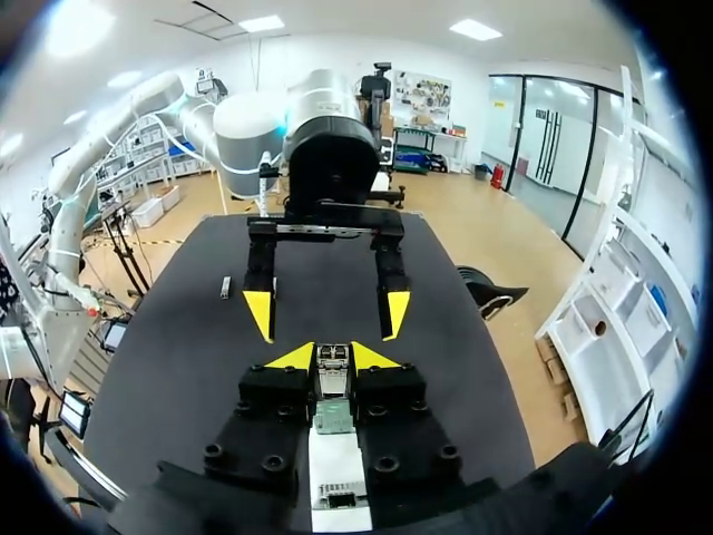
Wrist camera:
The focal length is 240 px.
(1) How far off is point column 142, row 225 from whoever took this picture in cm? Roughly is fine.
Solution: 222
(2) Which is nearer to us in this shot, the optical module at column 332, row 359 or point column 370, row 99?
Solution: optical module at column 332, row 359
(3) What's the distance to point column 470, row 89 from the camera position in cm? Roughly is fine.
Solution: 304
(4) which one is more distant point column 530, row 280 or point column 330, row 136
Solution: point column 530, row 280
(5) What's the distance between point column 142, row 225 and the optical module at column 332, row 359 in cm? Roughly is fine.
Solution: 339
(6) What distance is there between point column 330, row 136 and point column 370, row 99 in cm? Roughly is fine.
Solution: 227
